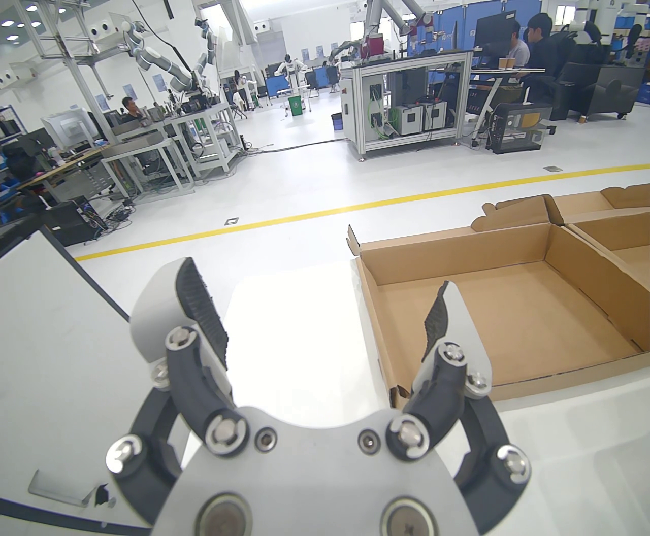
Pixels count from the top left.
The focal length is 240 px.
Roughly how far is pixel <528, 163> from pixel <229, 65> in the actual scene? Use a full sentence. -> Going straight from pixel <528, 163> to pixel <229, 65> covers 5.32 m.
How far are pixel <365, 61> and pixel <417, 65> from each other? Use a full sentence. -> The 3D distance between pixel <365, 61> and pixel <417, 65> comes to 0.55 m.
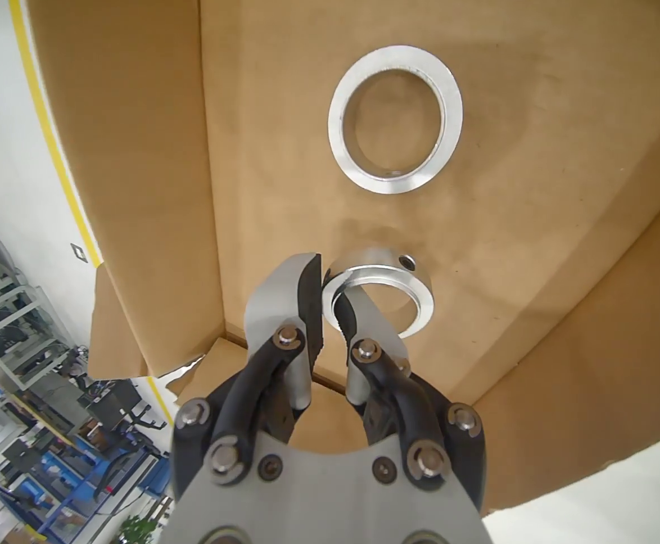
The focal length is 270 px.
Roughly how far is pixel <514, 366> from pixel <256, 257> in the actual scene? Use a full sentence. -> Going straight from pixel <514, 366> to pixel <256, 257> covers 0.17 m.
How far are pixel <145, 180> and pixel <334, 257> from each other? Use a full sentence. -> The 3D distance between pixel <145, 180> and pixel <334, 257> comes to 0.11 m.
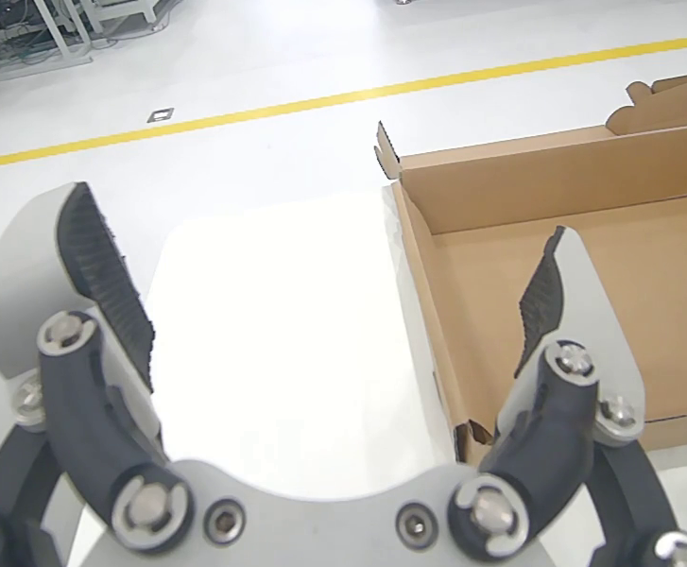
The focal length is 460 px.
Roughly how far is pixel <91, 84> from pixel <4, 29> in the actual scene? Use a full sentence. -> Going straight from pixel <91, 84> to pixel <4, 29> covers 1.69 m.
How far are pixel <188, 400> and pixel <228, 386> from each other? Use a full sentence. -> The 3D distance between pixel <188, 400> and pixel <228, 386> comes to 0.03 m.
